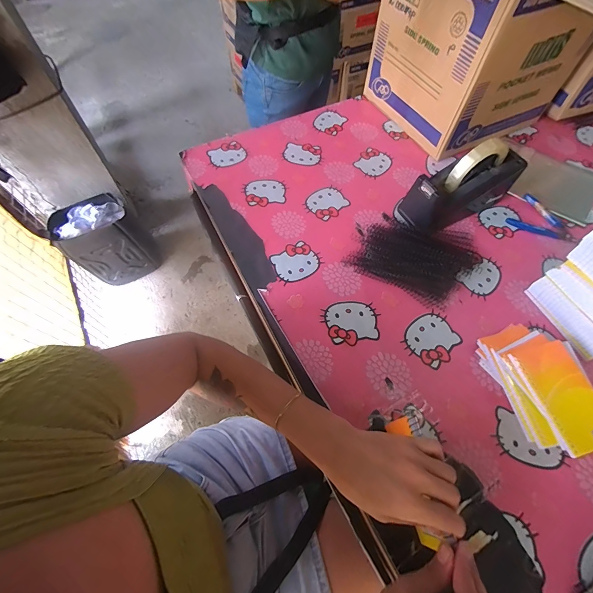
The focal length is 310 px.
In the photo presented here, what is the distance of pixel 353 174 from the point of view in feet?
2.16

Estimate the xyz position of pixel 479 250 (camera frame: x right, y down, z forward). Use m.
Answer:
(0.330, -0.082, 0.564)

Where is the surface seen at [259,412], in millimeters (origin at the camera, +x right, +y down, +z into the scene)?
(-43, 136, 366)

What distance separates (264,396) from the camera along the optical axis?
1.212 ft

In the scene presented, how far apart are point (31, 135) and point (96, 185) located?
0.26 meters

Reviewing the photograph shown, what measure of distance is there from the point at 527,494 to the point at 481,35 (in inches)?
26.59

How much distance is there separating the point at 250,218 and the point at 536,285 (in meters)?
0.50

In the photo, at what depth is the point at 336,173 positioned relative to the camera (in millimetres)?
658

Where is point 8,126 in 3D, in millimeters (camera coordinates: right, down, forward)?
(-972, -573, 1054)

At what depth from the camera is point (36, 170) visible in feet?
3.98

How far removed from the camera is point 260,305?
0.51 m

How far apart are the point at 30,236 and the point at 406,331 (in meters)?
1.32

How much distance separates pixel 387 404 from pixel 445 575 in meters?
0.18

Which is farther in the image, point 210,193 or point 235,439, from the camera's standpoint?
point 210,193

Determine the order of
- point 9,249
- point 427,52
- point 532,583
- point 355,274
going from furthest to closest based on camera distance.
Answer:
1. point 9,249
2. point 427,52
3. point 355,274
4. point 532,583

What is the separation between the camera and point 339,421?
0.34 m

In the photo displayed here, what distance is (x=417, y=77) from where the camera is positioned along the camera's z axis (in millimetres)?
631

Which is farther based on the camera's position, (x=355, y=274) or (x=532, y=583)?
(x=355, y=274)

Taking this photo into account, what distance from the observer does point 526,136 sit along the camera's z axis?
2.380ft

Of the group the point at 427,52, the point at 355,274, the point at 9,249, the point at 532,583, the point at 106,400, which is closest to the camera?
the point at 106,400

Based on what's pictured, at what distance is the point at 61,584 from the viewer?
16.9 cm

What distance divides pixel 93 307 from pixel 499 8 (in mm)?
1679

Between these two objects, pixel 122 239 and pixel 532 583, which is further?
pixel 122 239
